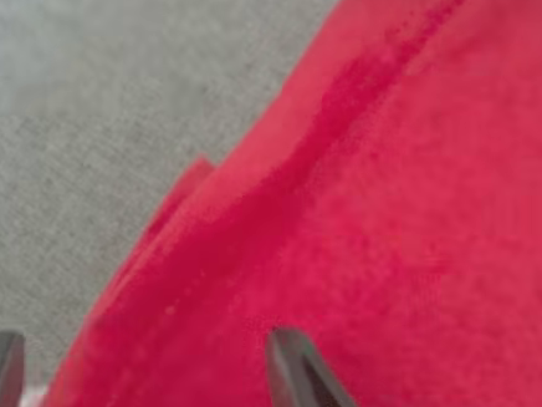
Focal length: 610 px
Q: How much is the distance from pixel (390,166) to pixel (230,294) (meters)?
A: about 0.041 m
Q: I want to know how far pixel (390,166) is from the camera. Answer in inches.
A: about 5.2 in
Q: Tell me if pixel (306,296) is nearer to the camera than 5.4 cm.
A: no
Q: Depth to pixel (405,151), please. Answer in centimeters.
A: about 13.4 cm
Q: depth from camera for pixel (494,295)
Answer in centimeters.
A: about 12.1 cm
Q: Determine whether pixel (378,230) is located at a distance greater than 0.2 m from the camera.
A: no
